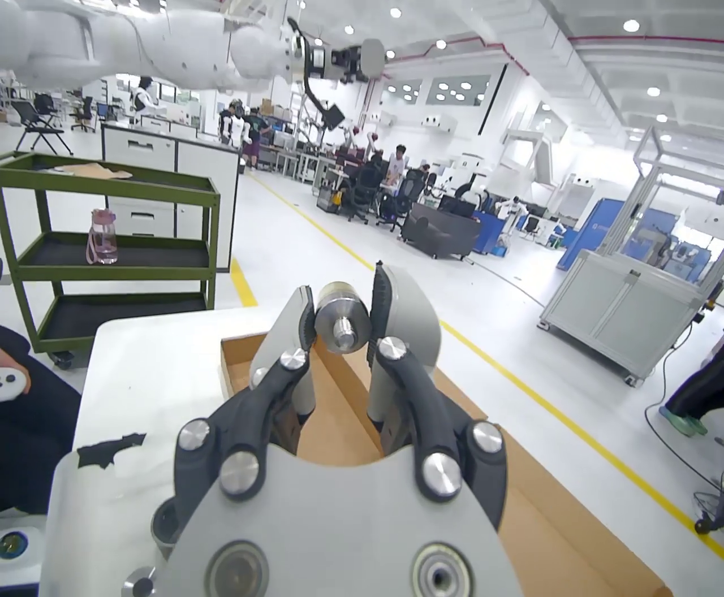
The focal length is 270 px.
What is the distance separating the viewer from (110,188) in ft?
2.716

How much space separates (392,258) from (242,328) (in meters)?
2.730

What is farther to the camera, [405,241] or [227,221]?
[405,241]

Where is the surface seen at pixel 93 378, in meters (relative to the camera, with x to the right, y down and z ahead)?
(-0.447, 0.157, 0.444)

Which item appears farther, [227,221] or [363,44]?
[227,221]

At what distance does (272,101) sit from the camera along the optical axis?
5.182 meters

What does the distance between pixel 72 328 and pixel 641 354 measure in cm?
347.3

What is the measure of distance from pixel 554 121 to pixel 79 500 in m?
7.131

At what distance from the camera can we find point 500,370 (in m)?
1.751

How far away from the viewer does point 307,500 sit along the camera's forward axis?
0.175 feet

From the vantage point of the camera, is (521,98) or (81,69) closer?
(81,69)

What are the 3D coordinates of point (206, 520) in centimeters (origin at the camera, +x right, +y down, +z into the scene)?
(-2.8, 4.5, 4.9)

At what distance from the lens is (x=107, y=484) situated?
0.301m

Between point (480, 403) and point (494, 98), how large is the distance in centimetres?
585.2

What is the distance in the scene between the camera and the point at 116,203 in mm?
1562

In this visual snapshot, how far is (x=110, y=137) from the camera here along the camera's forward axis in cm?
125.1

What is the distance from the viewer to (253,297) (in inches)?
72.68
